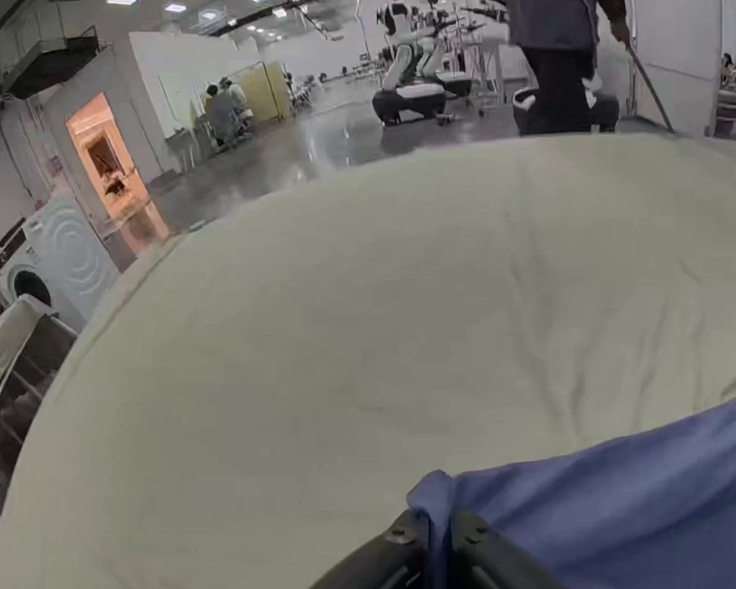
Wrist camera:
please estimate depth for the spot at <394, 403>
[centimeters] Approximately 27.0 cm.
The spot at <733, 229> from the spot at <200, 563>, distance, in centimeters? Straight line: 74.0 cm.
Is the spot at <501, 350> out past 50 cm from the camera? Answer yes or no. no
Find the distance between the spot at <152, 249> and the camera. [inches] The depth is 35.0 in.
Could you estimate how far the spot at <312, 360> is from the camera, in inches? It's roughly 13.4 in from the lens.
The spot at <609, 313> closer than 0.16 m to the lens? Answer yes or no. no
